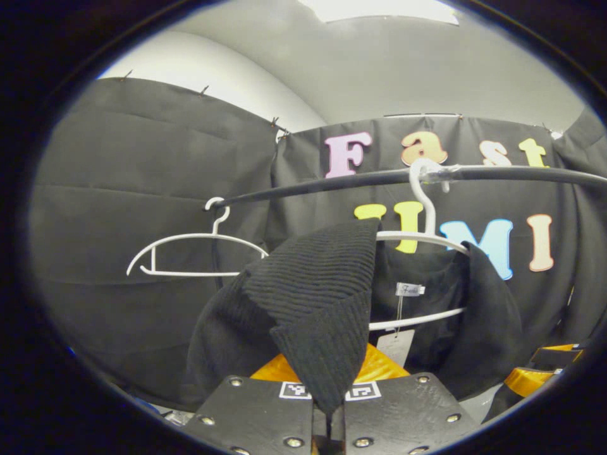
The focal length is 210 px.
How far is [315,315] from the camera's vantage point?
8.1 cm

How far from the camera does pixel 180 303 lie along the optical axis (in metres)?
0.802

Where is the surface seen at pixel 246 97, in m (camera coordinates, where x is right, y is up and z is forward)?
(-0.514, 1.206, 1.297)

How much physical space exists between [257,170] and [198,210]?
0.516 m

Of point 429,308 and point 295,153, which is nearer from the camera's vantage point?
point 429,308

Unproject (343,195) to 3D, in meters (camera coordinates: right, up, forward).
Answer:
(0.195, 0.182, 0.985)

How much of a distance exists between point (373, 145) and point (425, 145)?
0.936 ft

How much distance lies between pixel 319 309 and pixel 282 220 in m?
1.117

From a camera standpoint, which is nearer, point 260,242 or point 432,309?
point 432,309

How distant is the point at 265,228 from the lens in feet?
4.136

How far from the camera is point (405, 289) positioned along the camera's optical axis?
0.198m

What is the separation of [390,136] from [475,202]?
588 millimetres

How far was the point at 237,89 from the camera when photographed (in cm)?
121.8

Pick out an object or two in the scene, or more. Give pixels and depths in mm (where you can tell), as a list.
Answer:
- empty white hanger (189,253)
- black knit garment (315,297): 87 mm
- dark rail (366,179): 243 mm

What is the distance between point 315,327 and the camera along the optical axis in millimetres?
77

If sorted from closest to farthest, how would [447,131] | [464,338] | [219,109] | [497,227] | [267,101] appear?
1. [464,338]
2. [497,227]
3. [447,131]
4. [219,109]
5. [267,101]

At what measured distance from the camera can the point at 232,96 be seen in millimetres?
1182

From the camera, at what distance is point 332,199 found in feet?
3.332
